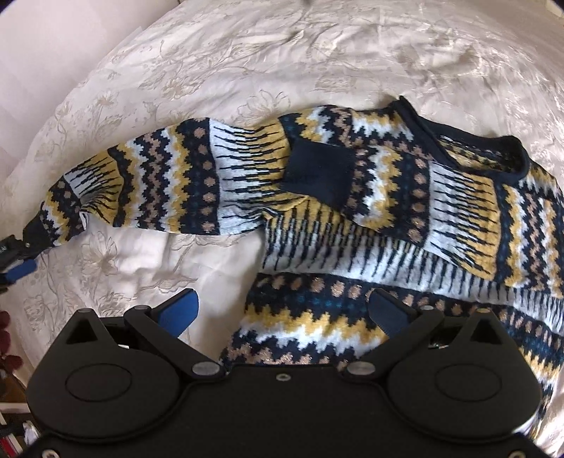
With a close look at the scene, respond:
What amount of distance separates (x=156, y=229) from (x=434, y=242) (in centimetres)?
26.4

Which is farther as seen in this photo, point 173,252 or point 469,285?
point 173,252

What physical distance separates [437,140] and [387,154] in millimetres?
69

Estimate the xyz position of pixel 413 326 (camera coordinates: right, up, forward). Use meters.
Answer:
(0.041, -0.031, 0.074)

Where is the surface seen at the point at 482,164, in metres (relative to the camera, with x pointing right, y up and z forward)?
(0.225, 0.076, 0.231)

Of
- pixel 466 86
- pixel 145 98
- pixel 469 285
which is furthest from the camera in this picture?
pixel 145 98

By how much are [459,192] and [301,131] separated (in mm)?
176

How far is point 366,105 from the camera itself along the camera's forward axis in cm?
27.1

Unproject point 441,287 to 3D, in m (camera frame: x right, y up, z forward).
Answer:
(0.134, -0.049, 0.195)

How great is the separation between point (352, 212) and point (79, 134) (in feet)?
1.46

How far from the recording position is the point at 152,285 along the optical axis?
9.22 inches

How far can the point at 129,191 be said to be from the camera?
0.27 metres

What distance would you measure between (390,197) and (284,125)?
13.5 centimetres

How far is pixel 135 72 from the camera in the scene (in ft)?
1.20

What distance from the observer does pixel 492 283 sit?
0.19 meters

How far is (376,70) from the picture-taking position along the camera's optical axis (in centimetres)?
29.9

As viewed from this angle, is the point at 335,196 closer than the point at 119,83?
Yes

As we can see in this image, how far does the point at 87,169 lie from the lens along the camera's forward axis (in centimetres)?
24.4

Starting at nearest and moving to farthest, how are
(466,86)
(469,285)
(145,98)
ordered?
(469,285), (466,86), (145,98)

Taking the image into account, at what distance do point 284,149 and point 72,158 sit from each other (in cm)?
34.7

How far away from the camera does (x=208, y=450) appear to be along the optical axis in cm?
3.3

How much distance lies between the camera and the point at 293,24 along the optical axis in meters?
0.37

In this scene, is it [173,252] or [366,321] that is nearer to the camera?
[366,321]
